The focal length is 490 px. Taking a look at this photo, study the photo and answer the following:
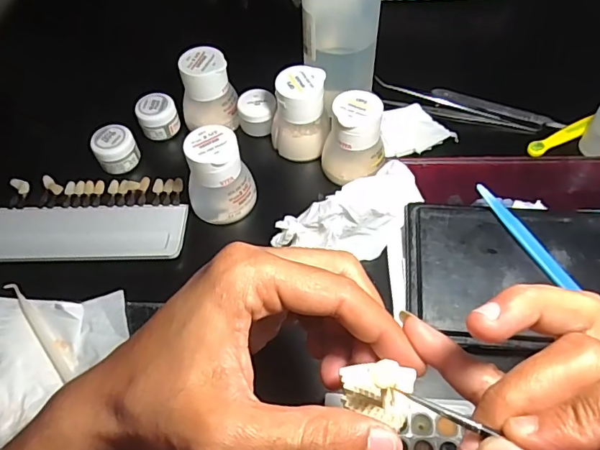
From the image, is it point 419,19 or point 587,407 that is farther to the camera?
point 419,19

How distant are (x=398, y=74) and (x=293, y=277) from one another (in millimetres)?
433

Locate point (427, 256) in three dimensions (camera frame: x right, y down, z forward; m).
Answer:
(0.082, 0.020, 0.317)

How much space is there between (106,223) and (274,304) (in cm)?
23.3

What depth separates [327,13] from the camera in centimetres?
36.6

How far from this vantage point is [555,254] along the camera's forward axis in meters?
0.31

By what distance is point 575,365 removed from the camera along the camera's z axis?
0.517 feet

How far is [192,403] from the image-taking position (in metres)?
0.17

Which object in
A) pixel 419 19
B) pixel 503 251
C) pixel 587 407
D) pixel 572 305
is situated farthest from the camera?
pixel 419 19

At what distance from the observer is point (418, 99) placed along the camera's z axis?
1.410 feet

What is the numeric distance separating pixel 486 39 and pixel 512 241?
34.3 centimetres

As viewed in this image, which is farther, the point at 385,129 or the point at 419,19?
the point at 419,19

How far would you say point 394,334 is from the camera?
0.656ft

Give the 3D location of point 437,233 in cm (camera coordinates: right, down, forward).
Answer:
(9.0, 0.6, 32.4)

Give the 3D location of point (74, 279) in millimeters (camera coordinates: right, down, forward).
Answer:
(-165, 40, 360)

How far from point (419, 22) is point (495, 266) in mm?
338

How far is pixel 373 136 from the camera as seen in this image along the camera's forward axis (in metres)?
0.36

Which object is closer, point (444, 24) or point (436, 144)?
point (436, 144)

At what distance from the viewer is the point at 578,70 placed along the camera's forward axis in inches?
22.57

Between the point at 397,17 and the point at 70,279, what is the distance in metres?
0.42

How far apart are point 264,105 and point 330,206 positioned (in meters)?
0.13

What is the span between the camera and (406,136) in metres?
0.41

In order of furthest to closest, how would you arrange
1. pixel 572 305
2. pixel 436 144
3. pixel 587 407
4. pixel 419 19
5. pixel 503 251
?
pixel 419 19 > pixel 436 144 > pixel 503 251 > pixel 572 305 > pixel 587 407
